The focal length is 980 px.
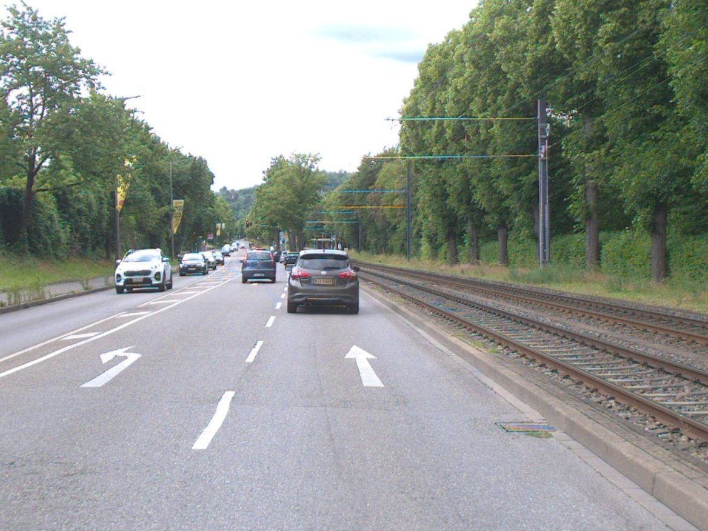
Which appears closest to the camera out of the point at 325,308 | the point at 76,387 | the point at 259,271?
the point at 76,387

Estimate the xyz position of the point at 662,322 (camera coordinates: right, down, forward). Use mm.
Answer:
(7236, 1260, 22998)

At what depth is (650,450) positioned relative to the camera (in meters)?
7.07

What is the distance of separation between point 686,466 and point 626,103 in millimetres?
29997

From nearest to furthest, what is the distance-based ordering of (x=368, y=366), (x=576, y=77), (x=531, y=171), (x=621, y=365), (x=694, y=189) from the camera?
(x=368, y=366) < (x=621, y=365) < (x=694, y=189) < (x=576, y=77) < (x=531, y=171)

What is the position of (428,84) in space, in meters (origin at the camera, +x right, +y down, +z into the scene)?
(5.24, -12.12, 68.60)

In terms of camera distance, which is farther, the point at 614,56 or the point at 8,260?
the point at 8,260

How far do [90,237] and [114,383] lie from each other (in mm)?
50968

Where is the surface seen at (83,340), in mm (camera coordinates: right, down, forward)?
(-4698, 1252, 17023)

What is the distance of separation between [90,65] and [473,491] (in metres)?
44.2

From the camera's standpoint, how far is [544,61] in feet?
138

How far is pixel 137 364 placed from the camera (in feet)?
44.1

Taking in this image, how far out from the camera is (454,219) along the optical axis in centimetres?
7396

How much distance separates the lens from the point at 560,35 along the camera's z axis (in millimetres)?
35491

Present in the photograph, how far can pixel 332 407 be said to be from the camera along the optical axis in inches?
380

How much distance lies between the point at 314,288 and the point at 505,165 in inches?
1160

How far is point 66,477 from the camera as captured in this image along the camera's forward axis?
665cm

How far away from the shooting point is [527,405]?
9923mm

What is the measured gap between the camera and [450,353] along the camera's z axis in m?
14.9

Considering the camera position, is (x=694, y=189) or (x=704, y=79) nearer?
(x=704, y=79)

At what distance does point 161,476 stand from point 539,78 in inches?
1508

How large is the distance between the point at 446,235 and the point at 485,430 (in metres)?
66.6
